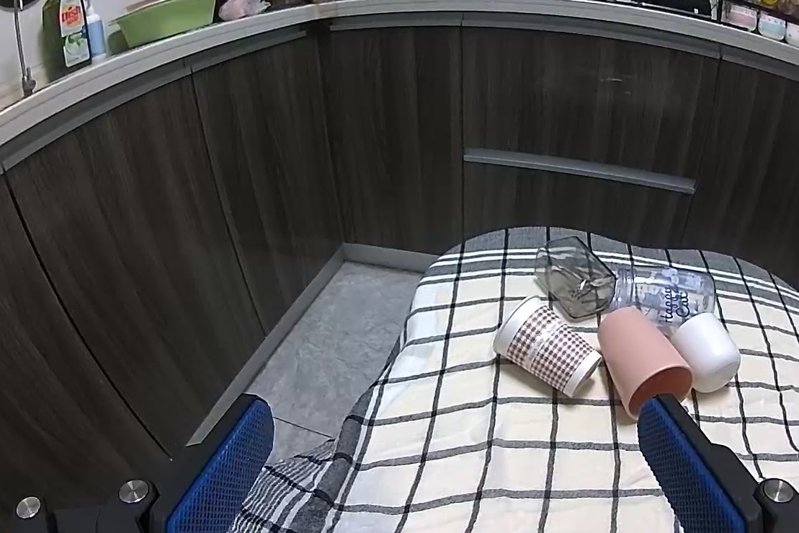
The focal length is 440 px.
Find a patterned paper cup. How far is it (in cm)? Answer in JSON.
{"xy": [534, 340], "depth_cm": 41.1}
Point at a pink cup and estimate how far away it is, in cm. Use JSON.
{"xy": [642, 360], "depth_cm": 37.4}
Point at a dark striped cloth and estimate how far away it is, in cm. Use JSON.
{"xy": [482, 513], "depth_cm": 32.2}
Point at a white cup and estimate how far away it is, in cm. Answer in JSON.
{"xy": [702, 340], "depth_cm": 39.7}
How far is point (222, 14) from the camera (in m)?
1.046
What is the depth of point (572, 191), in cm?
106.0
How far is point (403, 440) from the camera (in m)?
0.381
